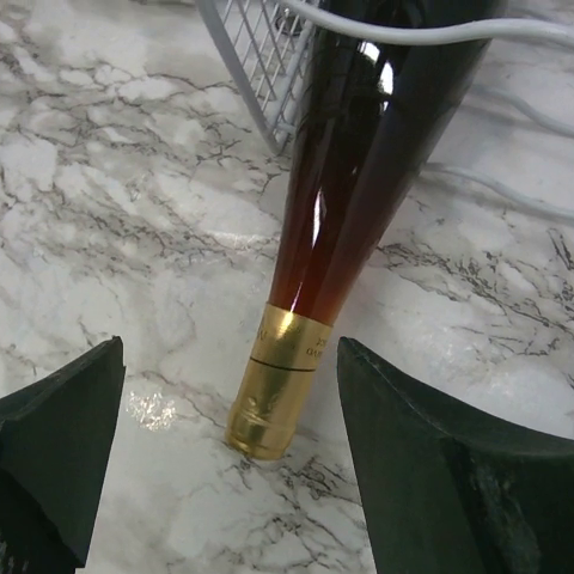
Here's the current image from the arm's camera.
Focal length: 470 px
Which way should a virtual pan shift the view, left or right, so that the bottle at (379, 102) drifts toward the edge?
Left
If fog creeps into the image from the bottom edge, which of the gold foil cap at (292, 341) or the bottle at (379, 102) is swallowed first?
The gold foil cap
